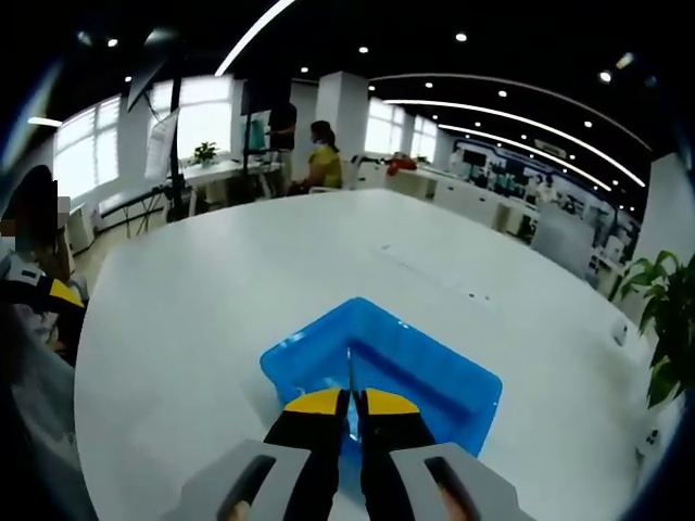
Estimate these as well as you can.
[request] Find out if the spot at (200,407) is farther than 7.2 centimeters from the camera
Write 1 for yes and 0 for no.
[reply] 1
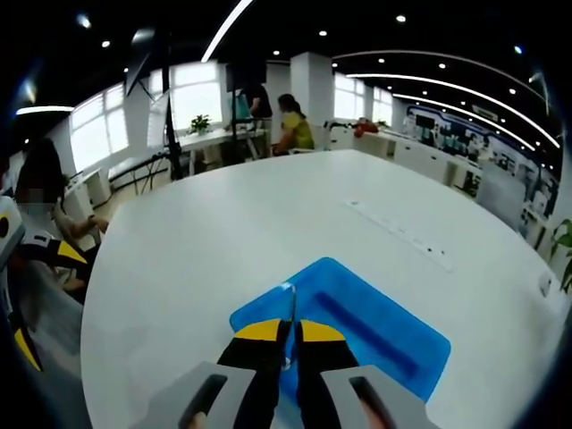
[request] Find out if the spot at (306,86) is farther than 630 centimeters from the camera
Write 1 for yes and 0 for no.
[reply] 0
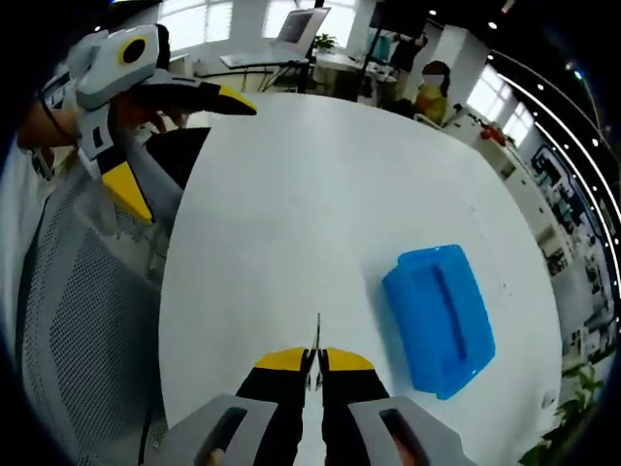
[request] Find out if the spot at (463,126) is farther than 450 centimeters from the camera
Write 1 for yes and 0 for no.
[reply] 0
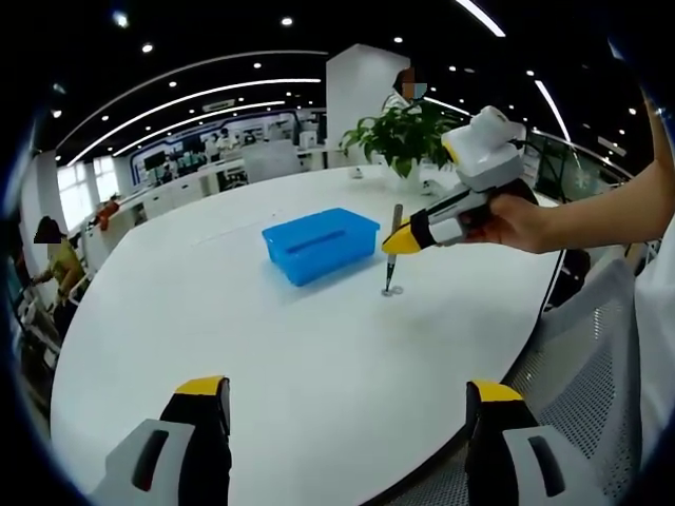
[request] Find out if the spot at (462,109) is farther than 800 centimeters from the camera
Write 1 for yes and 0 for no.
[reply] 0
